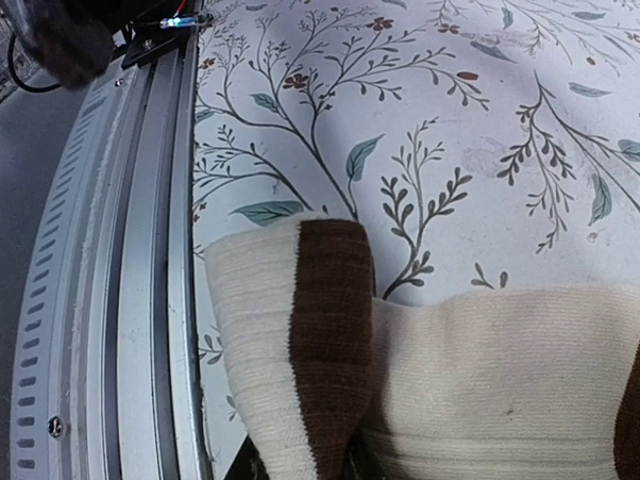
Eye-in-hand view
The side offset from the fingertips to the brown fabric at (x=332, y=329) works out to 0.6 cm right.
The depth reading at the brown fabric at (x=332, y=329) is 8.4 cm.
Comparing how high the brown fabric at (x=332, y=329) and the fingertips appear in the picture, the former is higher.
